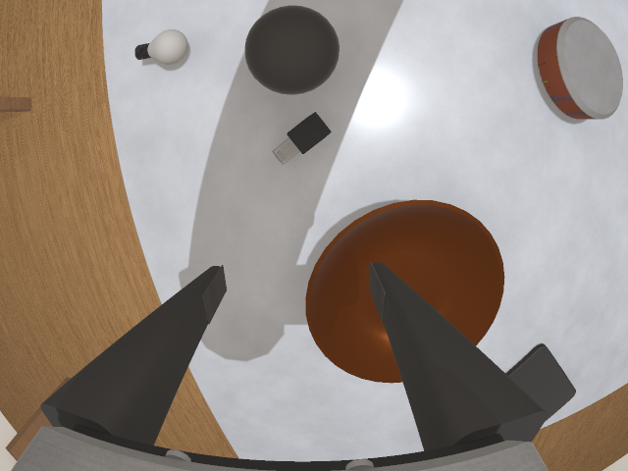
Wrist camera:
* **point-to-point distance the bulb seen at <164, 47>–the ball seen at <291, 50>:** 97 mm.
* **estimated depth of the ball seen at <291, 50>:** 140 mm.
* **farther item, the can seen at <580, 69> vs pixel <568, 370>:** Pixel <568, 370>.
* **the phone seen at <543, 380> distance from viewpoint:** 260 mm.
